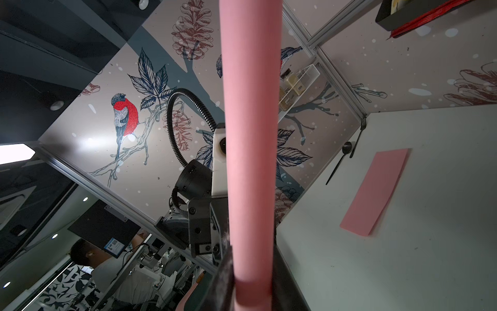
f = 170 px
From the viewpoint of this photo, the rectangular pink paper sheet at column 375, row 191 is 0.548m away.
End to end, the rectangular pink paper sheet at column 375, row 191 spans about 0.301m.
